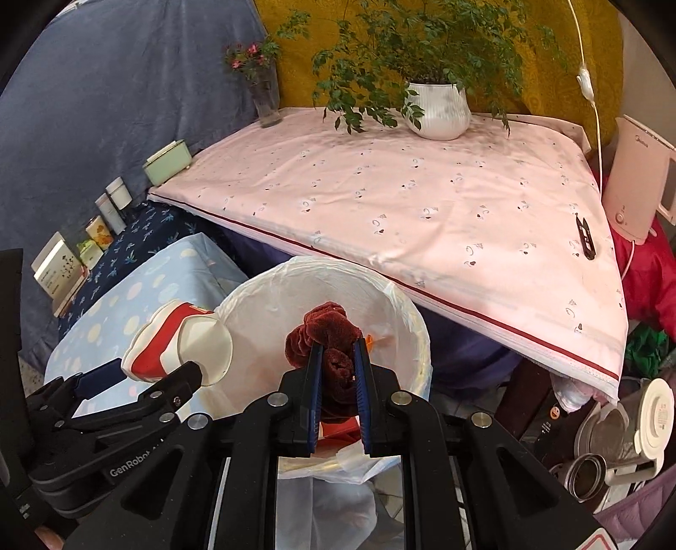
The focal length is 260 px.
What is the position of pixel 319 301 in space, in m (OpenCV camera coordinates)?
(-0.029, 0.023, 0.371)

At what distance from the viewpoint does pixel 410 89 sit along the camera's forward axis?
1.380ft

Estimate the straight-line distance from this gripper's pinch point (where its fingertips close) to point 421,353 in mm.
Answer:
128

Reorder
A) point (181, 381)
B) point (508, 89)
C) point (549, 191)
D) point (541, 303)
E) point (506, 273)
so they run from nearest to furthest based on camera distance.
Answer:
point (181, 381) → point (541, 303) → point (506, 273) → point (549, 191) → point (508, 89)

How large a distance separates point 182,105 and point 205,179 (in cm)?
54.3

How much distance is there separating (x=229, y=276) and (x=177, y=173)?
58.2 cm

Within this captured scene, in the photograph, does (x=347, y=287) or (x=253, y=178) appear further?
(x=253, y=178)

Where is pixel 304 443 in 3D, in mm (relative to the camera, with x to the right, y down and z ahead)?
(-10, 45, 64)

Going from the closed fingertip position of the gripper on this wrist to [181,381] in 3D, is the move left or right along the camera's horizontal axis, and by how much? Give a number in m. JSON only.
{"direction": "left", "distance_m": 0.090}

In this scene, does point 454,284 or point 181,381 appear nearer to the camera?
point 181,381

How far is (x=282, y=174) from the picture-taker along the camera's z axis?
1.674 ft

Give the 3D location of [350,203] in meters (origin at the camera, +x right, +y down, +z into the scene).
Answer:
(0.015, -0.121, 0.378)

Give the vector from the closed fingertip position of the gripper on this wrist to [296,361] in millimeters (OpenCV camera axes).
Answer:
(-24, 4, 5)

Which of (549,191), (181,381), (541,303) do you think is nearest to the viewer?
(181,381)

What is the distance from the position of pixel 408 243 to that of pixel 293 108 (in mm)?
1092

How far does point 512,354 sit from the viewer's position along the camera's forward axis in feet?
1.468

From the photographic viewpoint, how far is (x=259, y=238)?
0.414 metres

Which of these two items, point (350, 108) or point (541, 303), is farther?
point (350, 108)

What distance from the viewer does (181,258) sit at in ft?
1.508

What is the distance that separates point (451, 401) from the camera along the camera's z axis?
82.1 centimetres

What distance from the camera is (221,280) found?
0.542 metres

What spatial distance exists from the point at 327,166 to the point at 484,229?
0.333 m

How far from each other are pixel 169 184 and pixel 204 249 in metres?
0.424

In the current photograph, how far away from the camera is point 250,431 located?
0.062m

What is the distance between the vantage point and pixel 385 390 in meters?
0.085

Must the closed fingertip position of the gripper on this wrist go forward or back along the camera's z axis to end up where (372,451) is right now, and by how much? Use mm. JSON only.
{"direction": "back", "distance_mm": 64}

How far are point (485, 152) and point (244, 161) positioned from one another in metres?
0.619
